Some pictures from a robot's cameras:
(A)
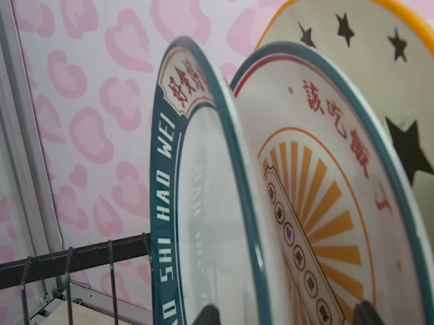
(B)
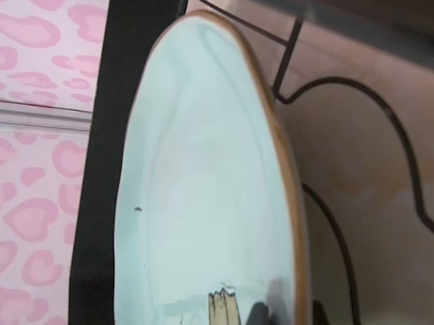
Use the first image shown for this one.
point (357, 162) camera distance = 10cm
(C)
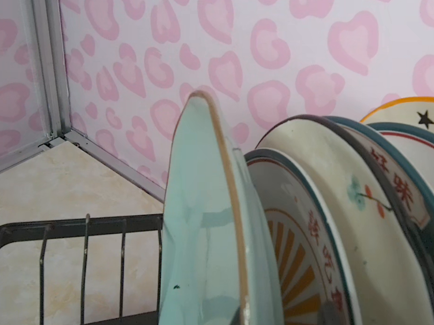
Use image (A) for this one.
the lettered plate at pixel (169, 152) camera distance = 18cm
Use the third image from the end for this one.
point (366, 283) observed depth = 11cm
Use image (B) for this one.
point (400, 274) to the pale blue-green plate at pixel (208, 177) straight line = 9cm
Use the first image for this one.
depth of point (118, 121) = 43cm
